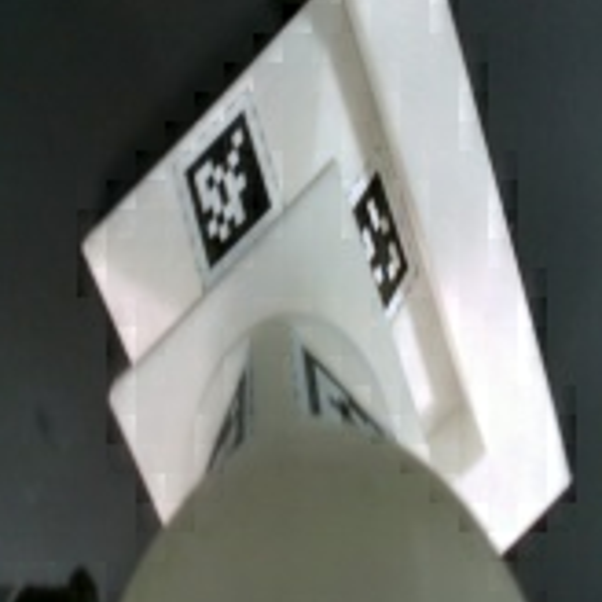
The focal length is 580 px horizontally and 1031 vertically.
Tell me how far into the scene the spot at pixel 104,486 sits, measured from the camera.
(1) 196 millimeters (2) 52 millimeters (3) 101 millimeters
1
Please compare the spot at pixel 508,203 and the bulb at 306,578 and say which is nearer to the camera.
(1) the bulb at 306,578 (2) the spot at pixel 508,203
1
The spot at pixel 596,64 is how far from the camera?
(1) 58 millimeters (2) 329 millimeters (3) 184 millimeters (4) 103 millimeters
3
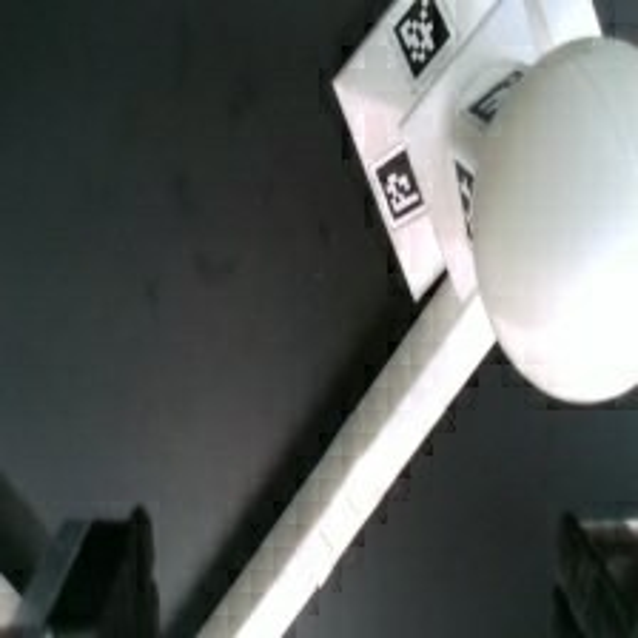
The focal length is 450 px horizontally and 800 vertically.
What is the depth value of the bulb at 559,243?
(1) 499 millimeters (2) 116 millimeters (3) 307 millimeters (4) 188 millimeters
2
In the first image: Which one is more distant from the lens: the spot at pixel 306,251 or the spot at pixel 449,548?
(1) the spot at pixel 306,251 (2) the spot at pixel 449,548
1
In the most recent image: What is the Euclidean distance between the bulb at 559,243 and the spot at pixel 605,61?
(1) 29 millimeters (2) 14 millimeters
1
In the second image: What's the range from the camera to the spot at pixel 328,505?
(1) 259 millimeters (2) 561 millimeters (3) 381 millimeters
1
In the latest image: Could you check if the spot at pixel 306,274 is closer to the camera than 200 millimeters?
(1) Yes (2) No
2
